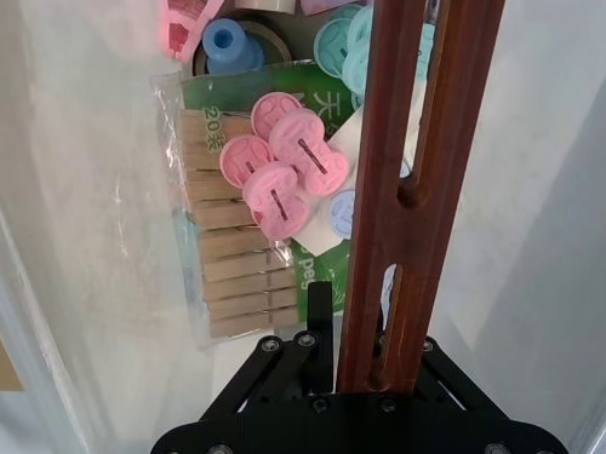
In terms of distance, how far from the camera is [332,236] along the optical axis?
10.56 inches

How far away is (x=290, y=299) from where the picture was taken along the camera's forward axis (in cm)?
28.9

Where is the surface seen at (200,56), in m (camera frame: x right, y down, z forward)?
(-0.050, -0.084, 0.236)

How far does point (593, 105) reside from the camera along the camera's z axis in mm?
247

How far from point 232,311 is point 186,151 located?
0.098 metres

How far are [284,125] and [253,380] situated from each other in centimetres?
12.0

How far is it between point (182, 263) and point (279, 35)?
0.135 metres

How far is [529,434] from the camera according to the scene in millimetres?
112

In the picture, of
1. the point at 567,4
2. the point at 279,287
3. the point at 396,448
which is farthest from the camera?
the point at 279,287

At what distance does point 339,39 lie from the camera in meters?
0.235

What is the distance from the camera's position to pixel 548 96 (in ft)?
0.809

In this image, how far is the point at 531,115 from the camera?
252mm

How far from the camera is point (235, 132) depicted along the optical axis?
0.243 meters

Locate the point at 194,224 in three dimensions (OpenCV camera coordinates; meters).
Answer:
(-0.059, -0.001, 0.260)

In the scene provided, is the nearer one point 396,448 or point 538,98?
point 396,448

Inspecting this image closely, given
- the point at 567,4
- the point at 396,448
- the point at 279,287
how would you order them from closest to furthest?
the point at 396,448 → the point at 567,4 → the point at 279,287

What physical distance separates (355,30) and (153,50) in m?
0.097

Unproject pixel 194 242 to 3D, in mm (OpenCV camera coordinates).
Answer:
(-60, 9, 265)

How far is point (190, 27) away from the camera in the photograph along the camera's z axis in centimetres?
22.7

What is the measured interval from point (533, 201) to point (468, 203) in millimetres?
38

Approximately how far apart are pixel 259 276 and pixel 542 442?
18.7 cm

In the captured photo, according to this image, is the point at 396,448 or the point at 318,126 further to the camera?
the point at 318,126

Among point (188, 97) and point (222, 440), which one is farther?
point (188, 97)
